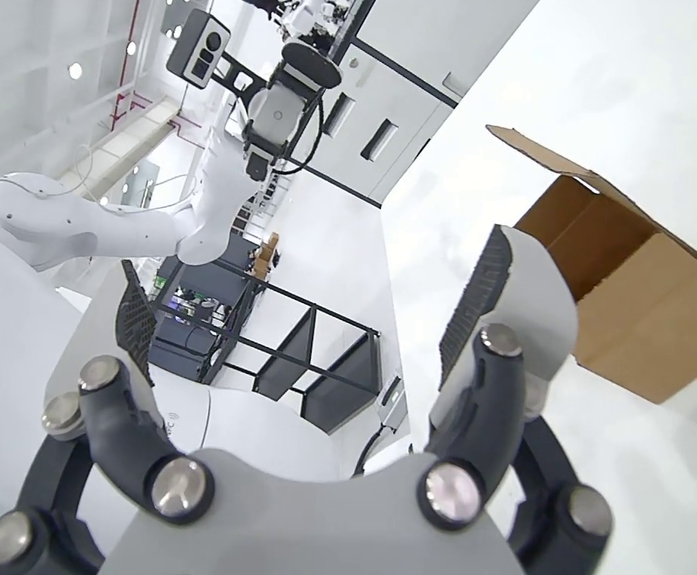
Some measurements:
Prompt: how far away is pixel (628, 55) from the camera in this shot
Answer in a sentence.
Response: That's 33.9 centimetres.

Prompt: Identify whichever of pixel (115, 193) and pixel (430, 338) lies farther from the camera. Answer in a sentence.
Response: It would be pixel (115, 193).

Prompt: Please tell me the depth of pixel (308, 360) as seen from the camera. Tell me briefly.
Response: About 154.0 centimetres from the camera.

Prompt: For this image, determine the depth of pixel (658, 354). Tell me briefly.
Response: Somewhere near 20.5 centimetres.

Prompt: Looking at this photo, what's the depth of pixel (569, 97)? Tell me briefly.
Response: About 39.5 centimetres from the camera.

